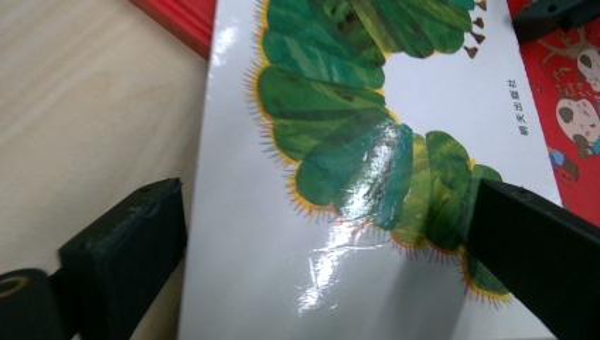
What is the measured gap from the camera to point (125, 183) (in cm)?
10.4

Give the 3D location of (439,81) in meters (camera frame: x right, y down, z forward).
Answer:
(0.048, -0.030, 0.105)

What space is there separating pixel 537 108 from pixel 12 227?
0.211m

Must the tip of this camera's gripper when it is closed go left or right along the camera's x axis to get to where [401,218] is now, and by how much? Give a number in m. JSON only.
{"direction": "right", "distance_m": 0.019}

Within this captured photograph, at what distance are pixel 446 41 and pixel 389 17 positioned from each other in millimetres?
24

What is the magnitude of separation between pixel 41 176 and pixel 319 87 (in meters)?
0.094

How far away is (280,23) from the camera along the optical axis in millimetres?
97

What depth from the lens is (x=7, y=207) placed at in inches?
3.74

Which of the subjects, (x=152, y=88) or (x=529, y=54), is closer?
(x=152, y=88)

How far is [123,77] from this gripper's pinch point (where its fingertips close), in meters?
0.087

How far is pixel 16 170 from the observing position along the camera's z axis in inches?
3.86

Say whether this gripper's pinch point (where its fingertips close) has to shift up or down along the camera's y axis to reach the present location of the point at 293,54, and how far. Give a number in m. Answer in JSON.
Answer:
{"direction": "up", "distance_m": 0.043}

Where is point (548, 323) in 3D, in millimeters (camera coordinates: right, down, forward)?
(54, 34, 67)

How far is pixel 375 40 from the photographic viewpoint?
0.338 ft

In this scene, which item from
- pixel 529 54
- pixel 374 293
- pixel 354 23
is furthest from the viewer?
pixel 529 54

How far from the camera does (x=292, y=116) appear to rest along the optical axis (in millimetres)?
87

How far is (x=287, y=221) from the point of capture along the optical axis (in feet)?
0.262

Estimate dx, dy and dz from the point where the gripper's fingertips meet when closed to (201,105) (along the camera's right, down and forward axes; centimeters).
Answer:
(-4.7, -3.2, 0.5)

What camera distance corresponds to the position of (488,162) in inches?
3.92

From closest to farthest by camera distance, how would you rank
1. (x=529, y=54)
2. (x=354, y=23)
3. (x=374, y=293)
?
(x=374, y=293) < (x=354, y=23) < (x=529, y=54)

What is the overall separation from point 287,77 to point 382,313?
70 millimetres

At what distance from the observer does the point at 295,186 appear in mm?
82

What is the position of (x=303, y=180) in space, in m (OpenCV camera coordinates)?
(0.001, 0.003, 0.083)

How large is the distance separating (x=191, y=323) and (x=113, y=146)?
0.070 m

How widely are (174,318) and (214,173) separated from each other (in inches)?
1.76

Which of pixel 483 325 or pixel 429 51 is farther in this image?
pixel 429 51

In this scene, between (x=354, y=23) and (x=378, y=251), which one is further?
(x=354, y=23)
